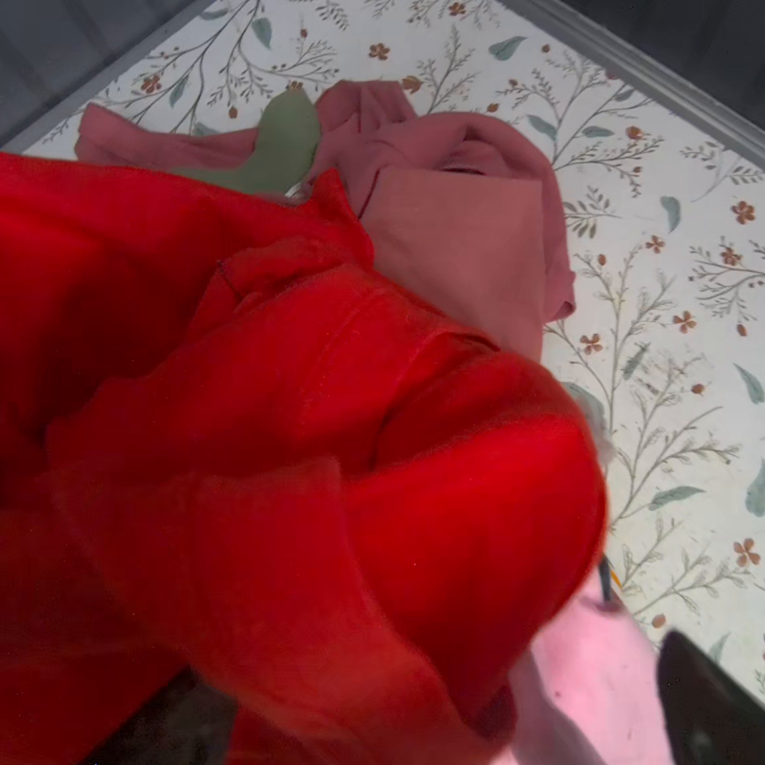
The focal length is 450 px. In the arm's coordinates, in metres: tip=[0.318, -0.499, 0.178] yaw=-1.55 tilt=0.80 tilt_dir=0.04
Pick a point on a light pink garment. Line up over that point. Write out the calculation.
Light pink garment: pixel (591, 651)
Going straight down, the gripper lands at: (447, 605)
Offset right in the image ≈ 0.050 m
Offset up in the image ≈ -0.008 m
Image right, in the arm's axes = (cos(yaw), sin(yaw)) = (cos(-1.55), sin(-1.55)) = (0.021, -1.000)
Image up, in the arm's axes = (-sin(yaw), cos(yaw)) = (1.000, 0.021)
Move = offset right * image right + offset up * image up = 0.050 * (0.021, -1.000) + (-0.008) * (1.000, 0.021) = (-0.007, -0.050) m
Target = tip + move = (0.318, -0.499) + (-0.007, -0.050) = (0.311, -0.549) m
Distance to move = sqrt((-0.007)^2 + (-0.050)^2) = 0.050 m
Lined up already (within 0.02 m)? 0.050 >= 0.02, so no
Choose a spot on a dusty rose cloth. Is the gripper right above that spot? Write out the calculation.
Dusty rose cloth: pixel (377, 138)
Going straight down, the gripper lands at: (447, 605)
Offset right in the image ≈ -0.031 m
Offset up in the image ≈ 0.195 m
Image right, in the arm's axes = (cos(yaw), sin(yaw)) = (cos(-1.55), sin(-1.55)) = (0.021, -1.000)
Image up, in the arm's axes = (-sin(yaw), cos(yaw)) = (1.000, 0.021)
Move = offset right * image right + offset up * image up = -0.031 * (0.021, -1.000) + 0.195 * (1.000, 0.021) = (0.194, 0.035) m
Target = tip + move = (0.318, -0.499) + (0.194, 0.035) = (0.512, -0.464) m
Distance to move = sqrt(0.194^2 + 0.035^2) = 0.197 m
Lined up (within 0.02 m)? 0.197 >= 0.02, so no
